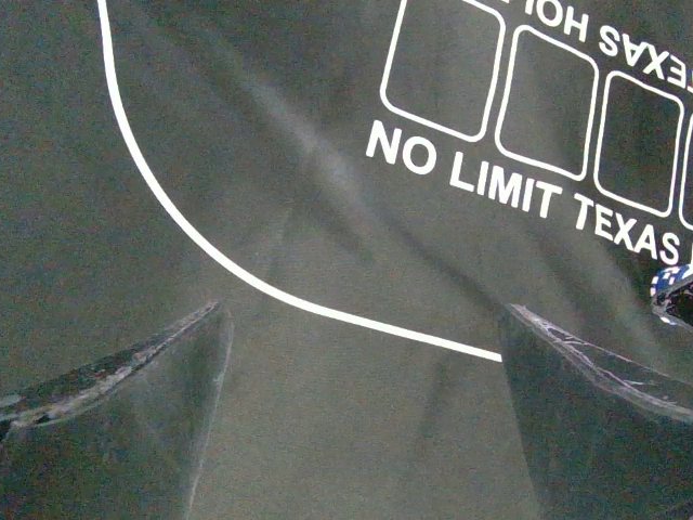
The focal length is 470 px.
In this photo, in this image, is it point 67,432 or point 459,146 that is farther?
point 459,146

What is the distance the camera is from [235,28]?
25.3 centimetres

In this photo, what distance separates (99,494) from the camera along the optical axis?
0.264 feet

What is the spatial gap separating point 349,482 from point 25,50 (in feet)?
0.867

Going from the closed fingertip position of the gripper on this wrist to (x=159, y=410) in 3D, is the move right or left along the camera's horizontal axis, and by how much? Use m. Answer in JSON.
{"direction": "left", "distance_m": 0.045}

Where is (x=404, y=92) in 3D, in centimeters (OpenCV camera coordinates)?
(3.5, -9.9, 27.5)

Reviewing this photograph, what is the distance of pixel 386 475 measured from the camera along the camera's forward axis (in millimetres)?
246

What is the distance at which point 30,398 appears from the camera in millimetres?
82

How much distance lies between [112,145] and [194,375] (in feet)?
0.514

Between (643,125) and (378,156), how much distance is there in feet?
0.680

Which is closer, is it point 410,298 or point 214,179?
point 214,179

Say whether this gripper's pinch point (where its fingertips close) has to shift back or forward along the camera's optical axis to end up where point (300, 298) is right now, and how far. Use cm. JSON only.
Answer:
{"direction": "forward", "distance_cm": 9.6}

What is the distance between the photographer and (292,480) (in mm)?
234

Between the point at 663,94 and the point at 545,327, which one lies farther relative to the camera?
the point at 663,94

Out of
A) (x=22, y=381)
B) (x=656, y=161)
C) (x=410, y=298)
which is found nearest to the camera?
(x=22, y=381)

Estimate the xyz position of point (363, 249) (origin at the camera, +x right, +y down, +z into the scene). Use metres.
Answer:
(0.010, -0.006, 0.257)

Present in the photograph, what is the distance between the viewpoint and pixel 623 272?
0.303 meters

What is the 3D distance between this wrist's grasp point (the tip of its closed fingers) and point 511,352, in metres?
0.048

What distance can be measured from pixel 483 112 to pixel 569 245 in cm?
10.2

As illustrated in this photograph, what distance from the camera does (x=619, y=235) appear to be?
306 millimetres

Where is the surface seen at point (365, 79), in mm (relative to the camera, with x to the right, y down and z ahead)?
(11, -105, 269)

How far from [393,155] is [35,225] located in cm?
18.3

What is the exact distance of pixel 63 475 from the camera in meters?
0.071

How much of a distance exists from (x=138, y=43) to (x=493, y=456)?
0.964 ft

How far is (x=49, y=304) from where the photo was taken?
0.708ft

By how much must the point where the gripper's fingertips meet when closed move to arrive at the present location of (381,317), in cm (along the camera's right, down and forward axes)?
(1.5, 1.4, 10.6)

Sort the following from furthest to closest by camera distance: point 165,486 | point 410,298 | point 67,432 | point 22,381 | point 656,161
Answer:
point 656,161 → point 410,298 → point 22,381 → point 165,486 → point 67,432
